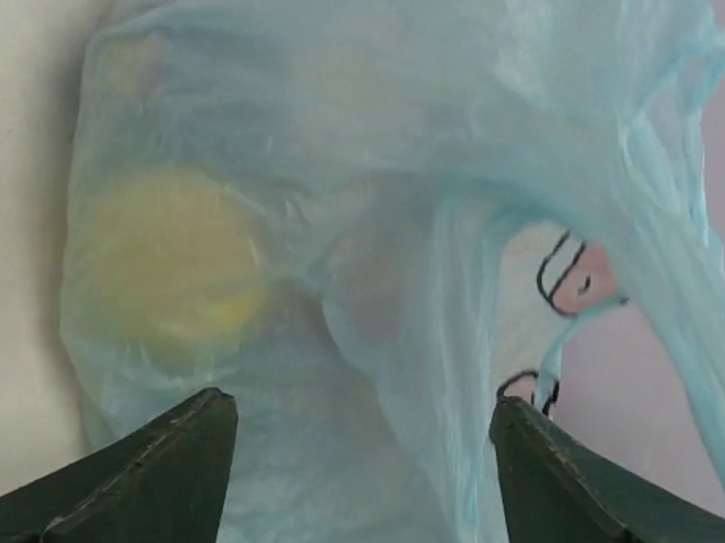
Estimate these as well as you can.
If the yellow fruit at (169, 264) were removed, would the number of items to the right of the gripper, from the camera's view, go down?
A: no
B: yes

A: no

Dragging the yellow fruit at (169, 264) to the left in the image: toward the centre or away from the centre?
A: toward the centre
B: away from the centre

B: away from the centre

